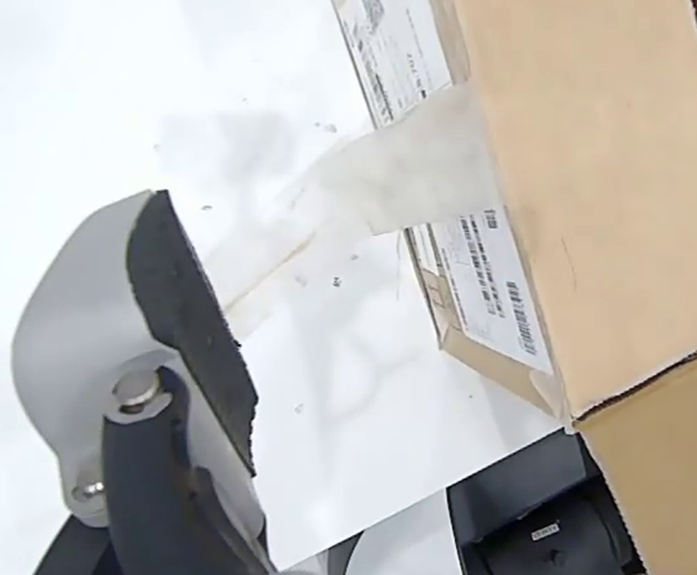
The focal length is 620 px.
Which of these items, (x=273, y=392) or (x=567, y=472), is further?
(x=567, y=472)

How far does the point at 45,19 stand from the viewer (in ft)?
1.090

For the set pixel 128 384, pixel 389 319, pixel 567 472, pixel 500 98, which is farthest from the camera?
pixel 567 472

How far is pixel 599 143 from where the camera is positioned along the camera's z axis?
9.17 inches

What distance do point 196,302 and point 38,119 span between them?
27.9cm

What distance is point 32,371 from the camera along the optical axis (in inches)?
3.54

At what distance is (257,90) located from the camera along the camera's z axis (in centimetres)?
35.6

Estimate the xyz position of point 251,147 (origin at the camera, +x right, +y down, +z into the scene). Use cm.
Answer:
(-5.4, -7.9, 35.9)

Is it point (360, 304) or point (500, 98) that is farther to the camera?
point (360, 304)

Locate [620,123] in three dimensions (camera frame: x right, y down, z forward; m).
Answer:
(0.111, -0.067, 0.234)

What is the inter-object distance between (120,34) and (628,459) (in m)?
0.326

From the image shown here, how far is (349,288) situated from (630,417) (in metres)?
0.187

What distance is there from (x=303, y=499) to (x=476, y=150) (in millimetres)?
249

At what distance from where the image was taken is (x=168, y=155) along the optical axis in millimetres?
352

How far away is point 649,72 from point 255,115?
21.7 cm

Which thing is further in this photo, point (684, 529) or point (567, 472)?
point (567, 472)

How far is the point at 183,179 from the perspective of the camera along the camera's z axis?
13.94 inches

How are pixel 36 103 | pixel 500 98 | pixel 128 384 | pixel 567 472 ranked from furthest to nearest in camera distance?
pixel 567 472 > pixel 36 103 > pixel 500 98 > pixel 128 384

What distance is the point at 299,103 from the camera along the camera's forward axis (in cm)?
36.1

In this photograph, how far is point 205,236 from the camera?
1.183ft

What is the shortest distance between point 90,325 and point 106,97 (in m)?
0.290

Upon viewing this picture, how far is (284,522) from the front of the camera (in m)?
0.386

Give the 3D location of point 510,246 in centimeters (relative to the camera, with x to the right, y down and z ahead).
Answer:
(6.3, -1.5, 23.5)
